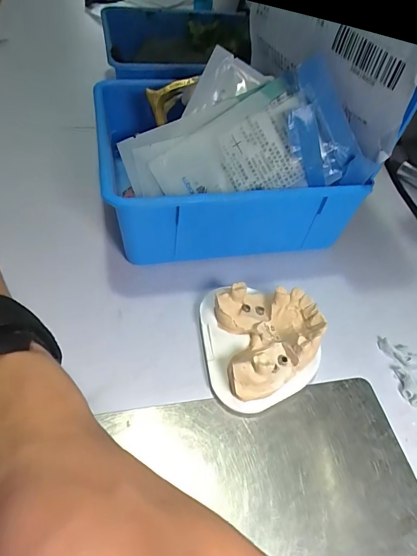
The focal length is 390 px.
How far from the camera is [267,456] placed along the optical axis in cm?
19.5

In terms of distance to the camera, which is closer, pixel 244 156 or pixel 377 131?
pixel 377 131

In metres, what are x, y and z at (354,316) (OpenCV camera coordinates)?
(0.094, 0.025, 0.253)

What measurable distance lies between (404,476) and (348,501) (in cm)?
3.3

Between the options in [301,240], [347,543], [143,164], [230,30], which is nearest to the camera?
[347,543]

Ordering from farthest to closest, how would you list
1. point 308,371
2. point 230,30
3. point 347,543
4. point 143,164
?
point 230,30 → point 143,164 → point 308,371 → point 347,543

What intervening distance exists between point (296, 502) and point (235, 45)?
38.5 centimetres

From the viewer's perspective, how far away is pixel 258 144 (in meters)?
0.242

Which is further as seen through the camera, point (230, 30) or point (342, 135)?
point (230, 30)

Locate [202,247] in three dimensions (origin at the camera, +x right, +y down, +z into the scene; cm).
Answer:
(-0.4, -2.0, 25.7)

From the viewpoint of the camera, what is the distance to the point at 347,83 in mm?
214

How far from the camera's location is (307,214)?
24.5 cm

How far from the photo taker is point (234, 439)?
0.199 meters

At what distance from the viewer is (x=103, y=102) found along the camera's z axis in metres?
0.273

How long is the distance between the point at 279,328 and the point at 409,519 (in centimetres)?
10.6

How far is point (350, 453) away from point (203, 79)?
0.734ft

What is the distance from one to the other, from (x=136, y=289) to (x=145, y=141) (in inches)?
3.64

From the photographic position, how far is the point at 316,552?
0.171m

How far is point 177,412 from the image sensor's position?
0.206 m

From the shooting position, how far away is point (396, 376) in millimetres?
229

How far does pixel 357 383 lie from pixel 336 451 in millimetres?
43

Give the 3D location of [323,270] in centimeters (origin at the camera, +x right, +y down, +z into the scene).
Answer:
(8.1, -0.6, 27.5)
